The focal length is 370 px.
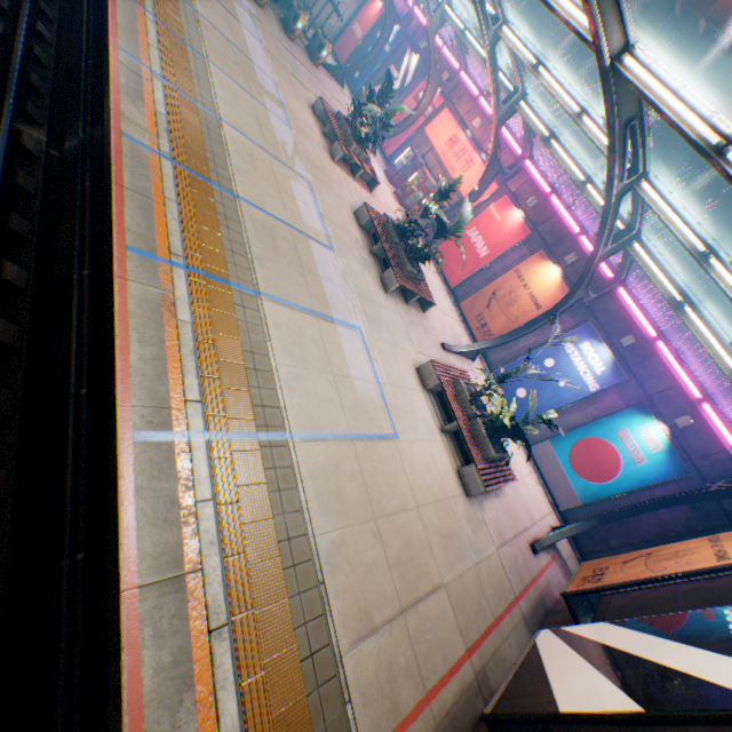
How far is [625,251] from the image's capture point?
11.7 metres

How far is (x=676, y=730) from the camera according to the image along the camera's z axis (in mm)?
4570

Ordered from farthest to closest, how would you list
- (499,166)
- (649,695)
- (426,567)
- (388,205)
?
(388,205), (499,166), (426,567), (649,695)

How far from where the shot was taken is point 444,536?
802 cm

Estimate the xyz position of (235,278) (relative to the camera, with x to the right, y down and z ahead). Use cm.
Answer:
(-253, -169, 707)

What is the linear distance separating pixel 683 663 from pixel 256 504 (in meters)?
5.50

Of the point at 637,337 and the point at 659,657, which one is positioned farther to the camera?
the point at 637,337

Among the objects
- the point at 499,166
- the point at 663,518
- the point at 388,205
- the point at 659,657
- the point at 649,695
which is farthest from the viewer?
the point at 388,205

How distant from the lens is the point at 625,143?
737cm

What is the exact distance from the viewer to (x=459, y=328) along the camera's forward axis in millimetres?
17219

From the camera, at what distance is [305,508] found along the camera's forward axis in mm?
5676

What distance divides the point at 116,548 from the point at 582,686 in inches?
223

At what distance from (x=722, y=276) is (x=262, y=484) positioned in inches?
373

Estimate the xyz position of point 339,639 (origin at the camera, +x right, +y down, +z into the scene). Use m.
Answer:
(-0.37, 3.73, 4.98)

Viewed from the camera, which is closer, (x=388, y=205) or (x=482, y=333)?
(x=482, y=333)

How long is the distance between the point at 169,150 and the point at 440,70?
20720 mm

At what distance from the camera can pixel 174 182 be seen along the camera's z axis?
7125mm

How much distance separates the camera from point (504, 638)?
7855 millimetres

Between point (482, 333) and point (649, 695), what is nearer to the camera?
point (649, 695)

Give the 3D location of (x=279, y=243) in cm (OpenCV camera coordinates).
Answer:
(-210, -299, 890)

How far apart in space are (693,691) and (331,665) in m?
3.99

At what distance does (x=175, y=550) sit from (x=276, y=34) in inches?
941

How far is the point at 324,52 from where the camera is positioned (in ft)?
68.9
